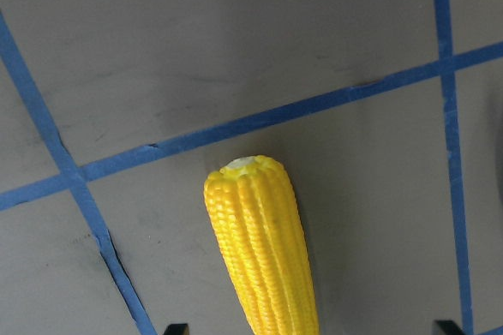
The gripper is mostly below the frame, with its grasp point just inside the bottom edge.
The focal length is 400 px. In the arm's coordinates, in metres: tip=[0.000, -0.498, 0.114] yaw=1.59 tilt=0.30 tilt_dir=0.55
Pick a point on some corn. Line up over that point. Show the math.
Corn: at (250, 198)
Spot straight below the gripper: (279, 248)
Offset right in the image ≈ -0.014 m
Offset up in the image ≈ 0.031 m
Image right, in the arm's axes = (cos(yaw), sin(yaw)) = (cos(1.59), sin(1.59)) = (-0.019, 1.000)
Image up, in the arm's axes = (-sin(yaw), cos(yaw)) = (-1.000, -0.019)
Move = offset right × image right + offset up × image up = -0.014 × (-0.019, 1.000) + 0.031 × (-1.000, -0.019) = (-0.031, -0.015) m
New position = tip + move = (0.000, -0.498) + (-0.031, -0.015) = (-0.031, -0.513) m
Length of the move = √((-0.031)² + (-0.015)²) = 0.034 m
Already lined up (within 0.02 m)? 0.034 ≥ 0.02, so no
